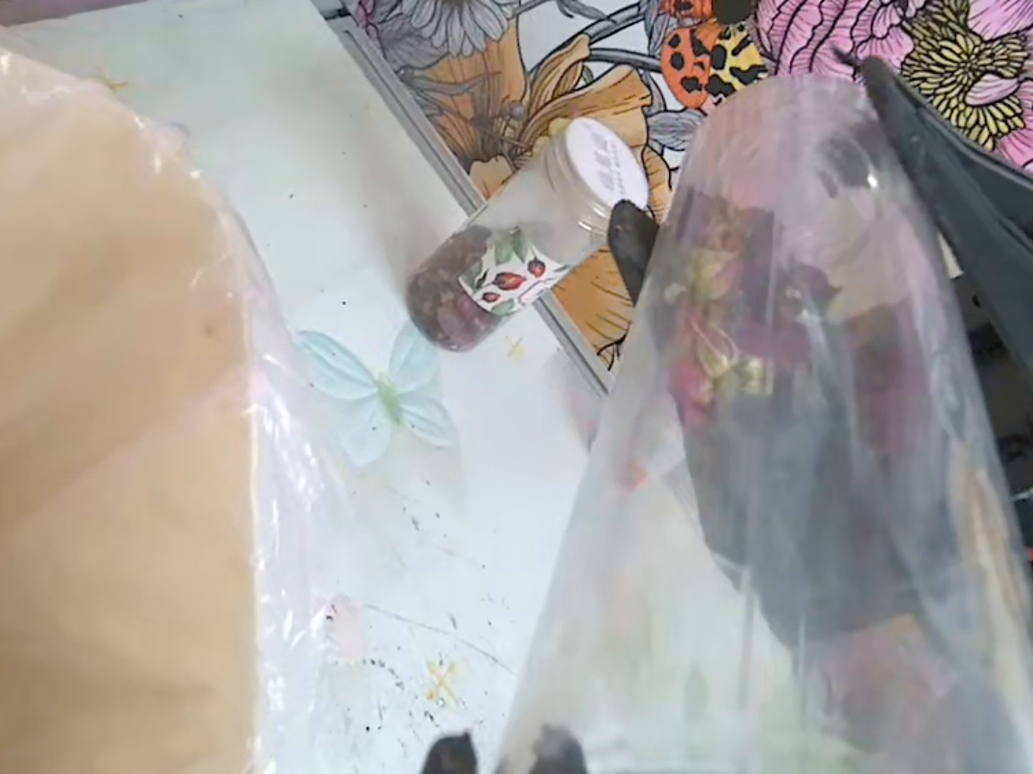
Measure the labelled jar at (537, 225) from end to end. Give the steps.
True size ~ 17.6 cm
Edges: (420, 329), (629, 146)
Apparent size = sqrt((629 - 420)**2 + (329 - 146)**2) = 278 px
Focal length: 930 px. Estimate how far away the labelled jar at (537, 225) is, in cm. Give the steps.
Distance from the camera = focal length * true size / apparent size = 930 * 17.6 / 278 = 58.9 cm
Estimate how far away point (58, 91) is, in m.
0.205
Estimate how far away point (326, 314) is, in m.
0.572
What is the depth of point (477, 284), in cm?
57.4
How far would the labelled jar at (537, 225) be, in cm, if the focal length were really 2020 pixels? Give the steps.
Distance from the camera = focal length * true size / apparent size = 2020 * 17.6 / 278 = 127.9 cm
